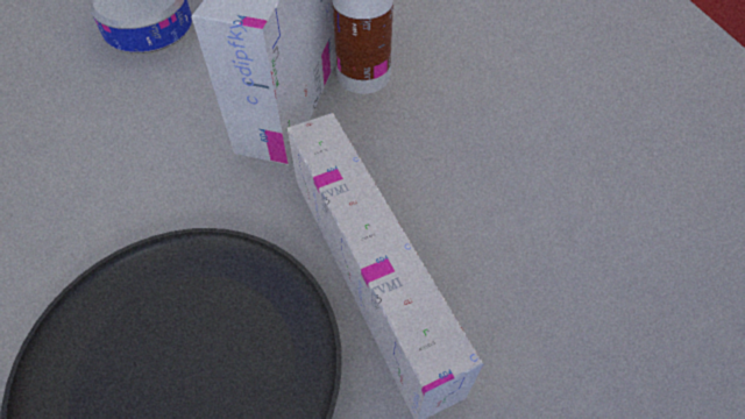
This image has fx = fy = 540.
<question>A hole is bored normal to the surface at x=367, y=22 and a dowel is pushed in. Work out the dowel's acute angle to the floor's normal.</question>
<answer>about 90 degrees</answer>
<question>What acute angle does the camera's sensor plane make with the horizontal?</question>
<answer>about 35 degrees</answer>
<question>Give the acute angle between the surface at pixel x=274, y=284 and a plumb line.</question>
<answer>about 72 degrees</answer>
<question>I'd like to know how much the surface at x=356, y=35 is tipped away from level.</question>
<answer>about 90 degrees</answer>
